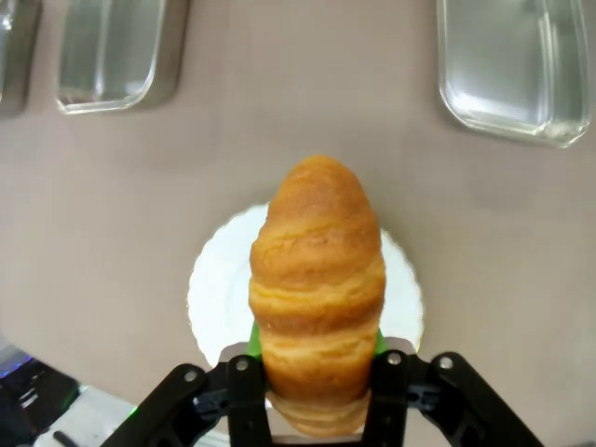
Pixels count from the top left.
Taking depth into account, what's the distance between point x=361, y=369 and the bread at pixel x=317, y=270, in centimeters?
about 3.7 centimeters
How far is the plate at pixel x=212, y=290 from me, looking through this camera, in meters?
about 0.306 meters
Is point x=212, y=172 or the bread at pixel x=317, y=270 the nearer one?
the bread at pixel x=317, y=270
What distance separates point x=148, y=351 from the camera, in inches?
about 14.2 inches
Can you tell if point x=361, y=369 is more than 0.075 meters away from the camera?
yes
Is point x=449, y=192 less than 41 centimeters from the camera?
yes
